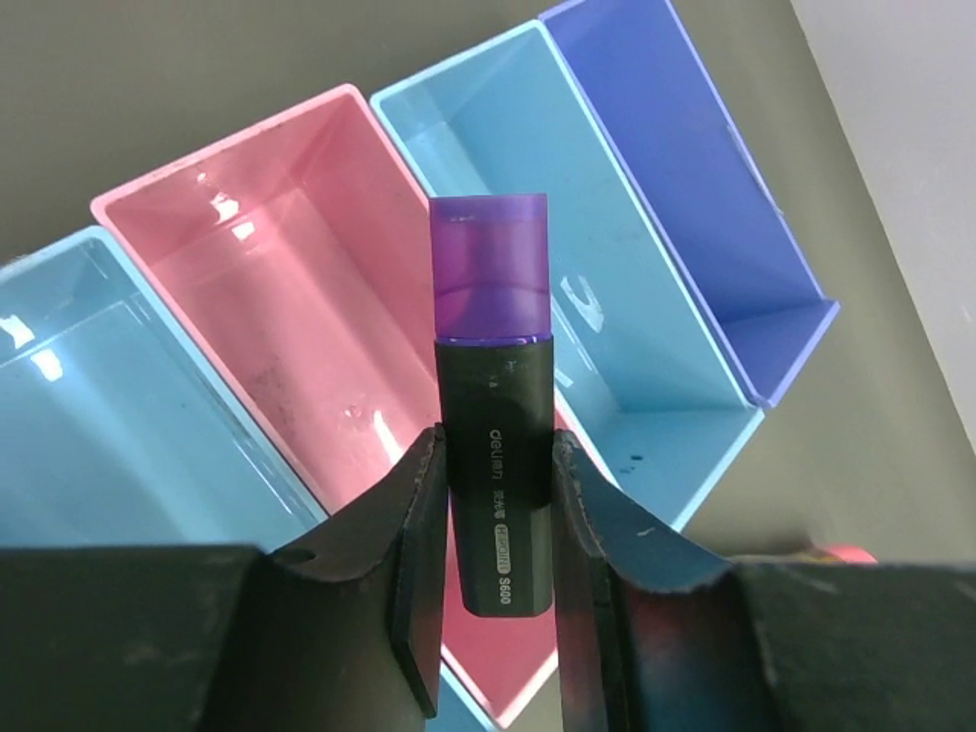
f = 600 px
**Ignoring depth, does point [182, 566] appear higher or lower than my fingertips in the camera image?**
Point [182, 566] is lower in the camera image.

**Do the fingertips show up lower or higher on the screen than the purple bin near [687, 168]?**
In the photo, the fingertips appear lower than the purple bin near [687, 168].

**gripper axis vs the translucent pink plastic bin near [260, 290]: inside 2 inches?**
Nope.

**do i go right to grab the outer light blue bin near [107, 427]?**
Nope.

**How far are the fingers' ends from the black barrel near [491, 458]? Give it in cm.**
It measures 2.1 centimeters.

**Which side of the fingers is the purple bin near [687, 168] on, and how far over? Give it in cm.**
Estimate: 8.6 centimeters to the right.

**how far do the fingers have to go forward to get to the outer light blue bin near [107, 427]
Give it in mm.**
It's 21 millimeters.

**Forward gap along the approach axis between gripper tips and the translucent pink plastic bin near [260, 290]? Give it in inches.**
It's 2.9 inches.

